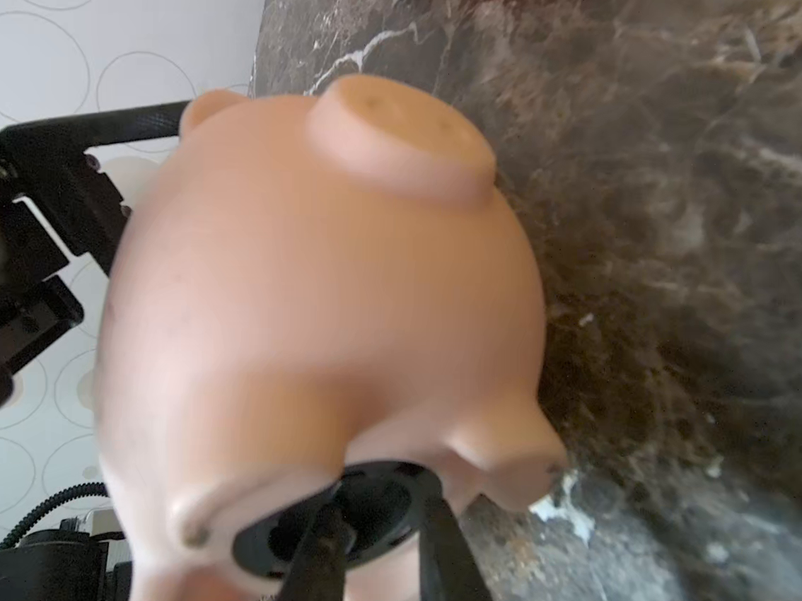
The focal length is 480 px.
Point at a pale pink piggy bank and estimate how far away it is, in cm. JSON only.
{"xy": [325, 317], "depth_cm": 7.6}
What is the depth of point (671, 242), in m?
0.10
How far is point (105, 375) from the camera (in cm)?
8.8
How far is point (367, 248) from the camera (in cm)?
7.9
